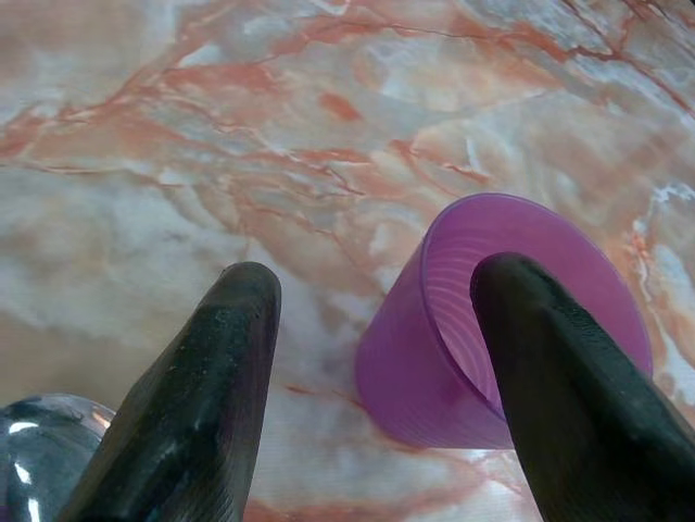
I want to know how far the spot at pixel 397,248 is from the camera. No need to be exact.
23 cm
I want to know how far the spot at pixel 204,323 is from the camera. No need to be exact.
7 cm
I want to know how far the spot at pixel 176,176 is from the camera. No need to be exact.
21 cm
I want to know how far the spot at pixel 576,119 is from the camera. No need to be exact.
36 cm
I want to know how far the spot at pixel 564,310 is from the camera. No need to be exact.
8 cm
